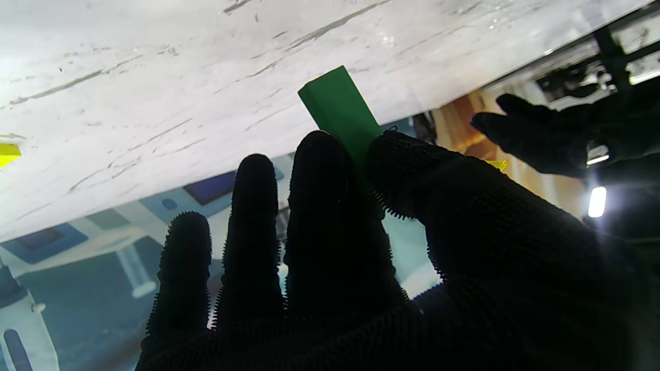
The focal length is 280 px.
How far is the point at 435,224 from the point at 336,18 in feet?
0.424

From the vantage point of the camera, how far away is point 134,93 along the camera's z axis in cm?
14.3

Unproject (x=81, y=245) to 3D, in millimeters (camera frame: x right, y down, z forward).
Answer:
(-409, 102, 478)

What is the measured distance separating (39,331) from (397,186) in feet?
1.948

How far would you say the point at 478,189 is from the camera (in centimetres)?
6.6

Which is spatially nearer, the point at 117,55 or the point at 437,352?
the point at 437,352

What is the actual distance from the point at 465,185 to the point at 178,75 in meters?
0.141

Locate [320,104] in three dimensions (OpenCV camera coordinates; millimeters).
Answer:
(0, -29, 102)

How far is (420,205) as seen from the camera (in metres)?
0.076

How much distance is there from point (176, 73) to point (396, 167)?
0.122 metres

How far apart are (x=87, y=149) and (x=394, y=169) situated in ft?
0.651

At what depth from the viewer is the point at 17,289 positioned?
0.416m

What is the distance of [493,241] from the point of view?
0.197ft

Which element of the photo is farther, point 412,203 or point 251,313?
point 251,313

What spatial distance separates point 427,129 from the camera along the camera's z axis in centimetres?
110.3

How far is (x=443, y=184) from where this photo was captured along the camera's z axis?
0.071m

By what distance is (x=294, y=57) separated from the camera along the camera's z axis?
0.570 ft

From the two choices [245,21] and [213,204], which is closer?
[245,21]

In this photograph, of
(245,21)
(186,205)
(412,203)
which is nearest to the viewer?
(412,203)

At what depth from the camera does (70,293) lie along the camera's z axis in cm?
44.6

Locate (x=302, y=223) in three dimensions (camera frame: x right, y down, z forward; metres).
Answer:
(-0.006, 0.013, 0.098)

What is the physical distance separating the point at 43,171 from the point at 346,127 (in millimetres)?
210

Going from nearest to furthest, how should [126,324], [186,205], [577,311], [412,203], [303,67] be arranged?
[577,311]
[412,203]
[303,67]
[126,324]
[186,205]
